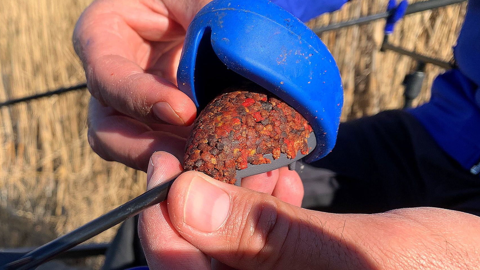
Question: How far off is the blue method feeder mould located at (262, 61) from whoever took this picture, in centimetres? Digits only.
Answer: 16.6

Question: How far off is the packed bait ball located at (244, 134) from whoever took this picture, in centimetres? Digits only.
Answer: 17.2

Question: Hey, how wide's the blue method feeder mould located at (262, 61), in centimetres? Digits only.
Answer: 6.2

